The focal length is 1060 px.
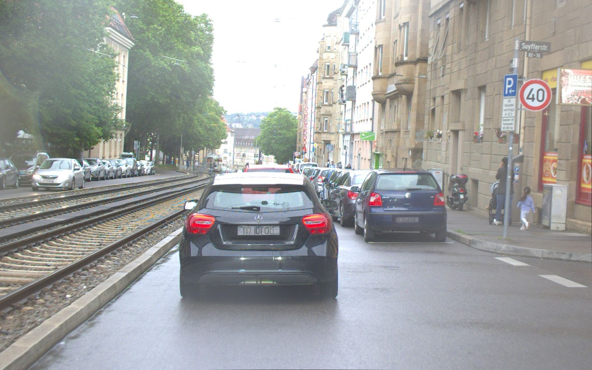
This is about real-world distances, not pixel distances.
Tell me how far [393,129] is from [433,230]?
133ft

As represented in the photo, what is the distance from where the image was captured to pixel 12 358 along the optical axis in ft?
24.0

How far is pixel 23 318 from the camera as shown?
10156 mm

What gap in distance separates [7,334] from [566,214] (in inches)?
643

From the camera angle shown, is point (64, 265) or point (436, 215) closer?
point (64, 265)

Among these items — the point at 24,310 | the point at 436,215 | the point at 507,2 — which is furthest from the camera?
the point at 507,2

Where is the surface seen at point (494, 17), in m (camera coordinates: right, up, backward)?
(6.55, 5.32, -34.49)

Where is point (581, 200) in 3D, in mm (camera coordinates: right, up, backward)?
(6274, -424, -23101)

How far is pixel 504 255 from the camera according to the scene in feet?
59.1

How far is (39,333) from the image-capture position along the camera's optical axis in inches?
366

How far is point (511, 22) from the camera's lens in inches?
1236

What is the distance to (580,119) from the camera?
23323 millimetres

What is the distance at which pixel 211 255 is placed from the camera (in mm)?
11056

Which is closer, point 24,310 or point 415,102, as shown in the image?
point 24,310

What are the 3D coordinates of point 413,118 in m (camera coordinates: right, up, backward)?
(6.08, 3.16, -53.95)

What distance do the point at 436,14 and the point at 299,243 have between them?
39.2 m

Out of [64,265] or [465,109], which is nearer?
[64,265]

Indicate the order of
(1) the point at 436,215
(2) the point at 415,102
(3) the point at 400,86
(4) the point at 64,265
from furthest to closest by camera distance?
(3) the point at 400,86 > (2) the point at 415,102 > (1) the point at 436,215 > (4) the point at 64,265

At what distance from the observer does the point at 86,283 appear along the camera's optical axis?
43.1ft

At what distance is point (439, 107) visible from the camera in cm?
4471

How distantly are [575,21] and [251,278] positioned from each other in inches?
614

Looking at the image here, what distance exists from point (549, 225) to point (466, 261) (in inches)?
371

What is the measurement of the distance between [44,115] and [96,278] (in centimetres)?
4857
